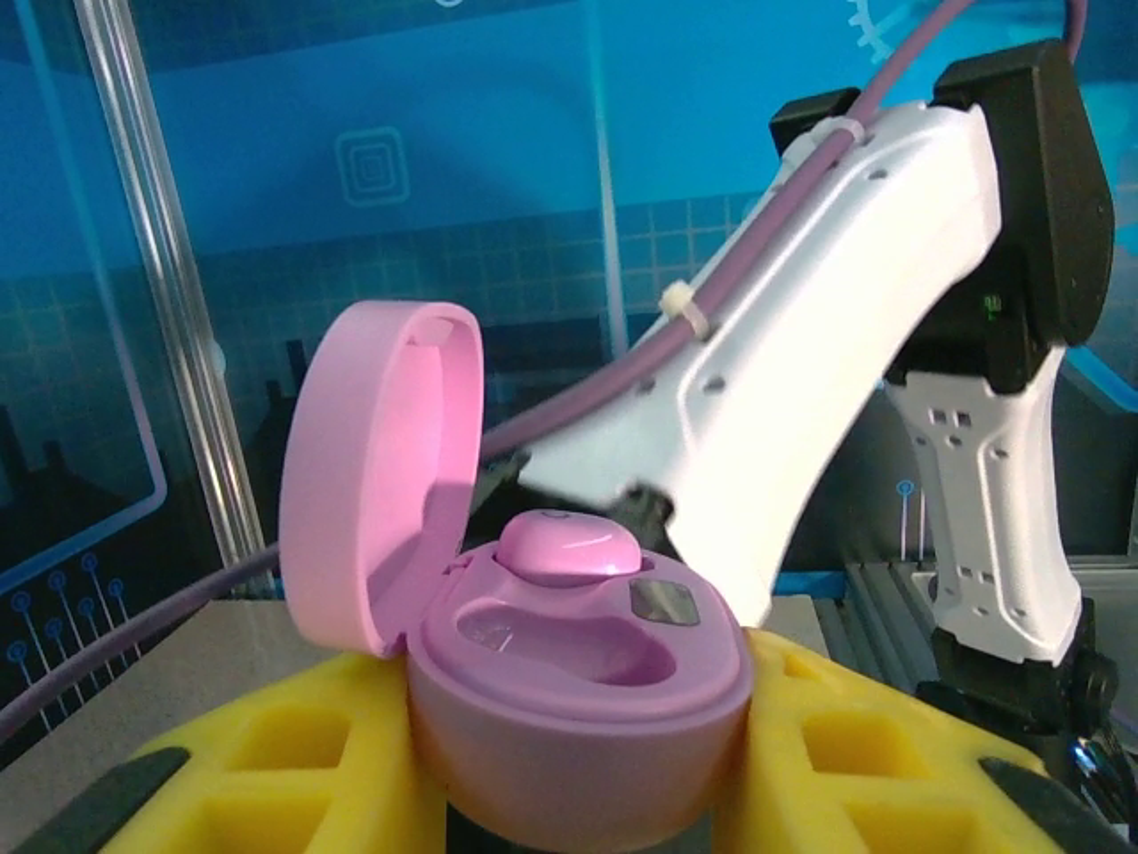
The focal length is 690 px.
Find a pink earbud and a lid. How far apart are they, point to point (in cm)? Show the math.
Pink earbud: pixel (552, 547), depth ≈ 8.5 cm
Lid: pixel (420, 401), depth ≈ 9.4 cm
Gap across the image ≈ 2.6 cm
Depth gap = 9.4 − 8.5 = 0.9 cm
Distance = √(gap across the image² + depth gap²) = √(2.6² + 0.9²) = 2.8 cm
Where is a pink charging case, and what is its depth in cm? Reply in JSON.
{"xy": [582, 728], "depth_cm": 6.1}
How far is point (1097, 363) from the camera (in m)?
0.659
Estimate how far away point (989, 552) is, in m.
0.349
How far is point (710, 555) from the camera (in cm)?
15.3
